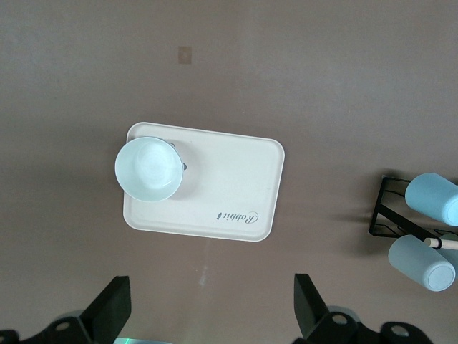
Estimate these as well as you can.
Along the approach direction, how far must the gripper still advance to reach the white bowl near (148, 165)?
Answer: Approx. 37.0 centimeters.
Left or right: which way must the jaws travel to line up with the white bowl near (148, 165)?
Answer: Left, no doubt.
